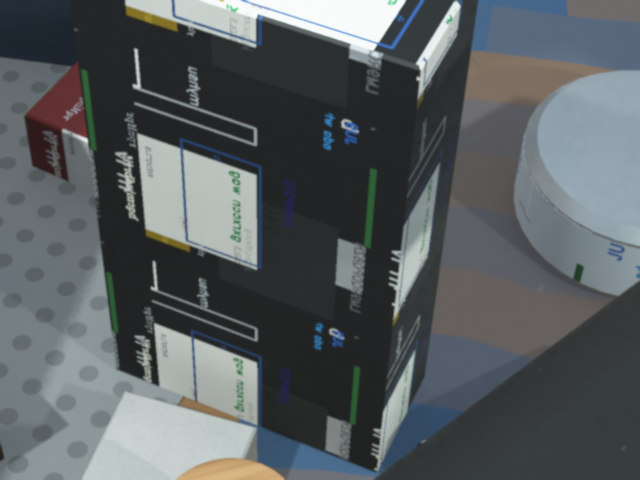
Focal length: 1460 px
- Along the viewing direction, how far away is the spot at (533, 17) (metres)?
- Roughly 0.591 meters from the viewpoint.
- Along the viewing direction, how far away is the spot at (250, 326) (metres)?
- Roughly 0.418 meters from the viewpoint.
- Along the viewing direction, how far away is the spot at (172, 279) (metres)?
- Roughly 0.418 meters from the viewpoint.
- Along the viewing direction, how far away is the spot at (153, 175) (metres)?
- Roughly 0.388 meters from the viewpoint.
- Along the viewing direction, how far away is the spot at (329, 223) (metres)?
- Roughly 0.371 meters from the viewpoint.
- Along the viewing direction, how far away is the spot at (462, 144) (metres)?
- Roughly 0.541 meters from the viewpoint.
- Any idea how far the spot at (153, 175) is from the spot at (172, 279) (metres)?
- 0.042 meters or so.
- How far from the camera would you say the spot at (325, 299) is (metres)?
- I'd estimate 0.394 meters.
